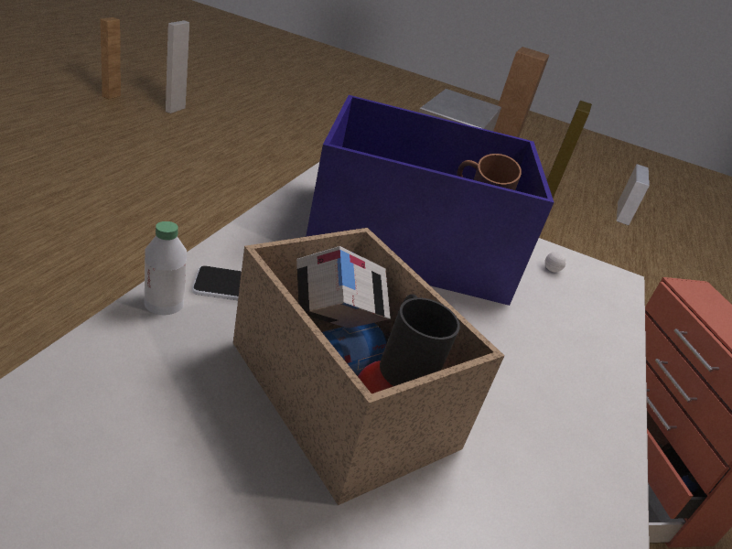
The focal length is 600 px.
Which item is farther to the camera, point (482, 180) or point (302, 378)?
point (482, 180)

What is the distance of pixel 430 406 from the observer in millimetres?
687

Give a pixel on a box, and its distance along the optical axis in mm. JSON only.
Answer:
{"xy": [342, 288], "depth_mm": 733}

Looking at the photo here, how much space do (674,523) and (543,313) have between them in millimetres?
1009

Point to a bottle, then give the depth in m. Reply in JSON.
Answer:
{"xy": [165, 271], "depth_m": 0.861}

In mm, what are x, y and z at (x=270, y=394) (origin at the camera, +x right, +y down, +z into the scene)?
(-128, 161, 805)

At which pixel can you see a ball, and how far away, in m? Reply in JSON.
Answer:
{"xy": [555, 262], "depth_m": 1.248}

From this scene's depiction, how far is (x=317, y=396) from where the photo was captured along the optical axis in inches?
27.43

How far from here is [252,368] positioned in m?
0.842

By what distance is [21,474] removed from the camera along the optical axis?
64.7cm

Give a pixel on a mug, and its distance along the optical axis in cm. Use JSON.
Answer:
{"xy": [415, 347], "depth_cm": 67.4}

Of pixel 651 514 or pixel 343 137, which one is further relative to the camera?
pixel 651 514

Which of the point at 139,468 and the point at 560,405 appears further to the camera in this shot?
the point at 560,405

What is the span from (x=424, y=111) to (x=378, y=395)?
218.0 centimetres

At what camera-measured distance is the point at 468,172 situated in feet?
4.291

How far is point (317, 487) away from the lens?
713mm

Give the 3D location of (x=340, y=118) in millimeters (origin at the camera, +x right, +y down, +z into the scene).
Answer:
(-47, -293, 1130)

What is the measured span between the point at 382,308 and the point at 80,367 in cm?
40.2

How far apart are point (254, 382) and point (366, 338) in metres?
0.166

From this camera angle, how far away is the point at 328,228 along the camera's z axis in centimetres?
109.0

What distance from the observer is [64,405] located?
732 mm
